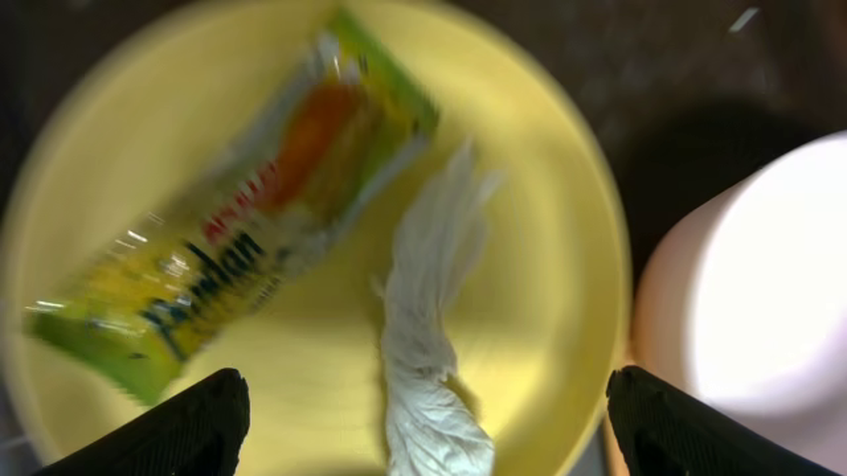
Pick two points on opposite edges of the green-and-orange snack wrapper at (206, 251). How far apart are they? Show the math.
Actual size ≈ 13.4 cm
Edge pixels: (88, 364), (400, 67)
Size in pixels = √((400 − 88)² + (364 − 67)²) = 431 px
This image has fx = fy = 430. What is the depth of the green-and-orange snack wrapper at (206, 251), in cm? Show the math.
Depth = focal length × actual size ÷ size in pixels = 430 × 13.4 ÷ 431 = 13.4 cm
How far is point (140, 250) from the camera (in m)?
0.136
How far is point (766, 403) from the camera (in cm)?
16.0
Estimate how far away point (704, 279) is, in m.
0.116
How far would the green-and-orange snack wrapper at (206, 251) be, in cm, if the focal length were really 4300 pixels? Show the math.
Depth = focal length × actual size ÷ size in pixels = 4300 × 13.4 ÷ 431 = 133.7 cm
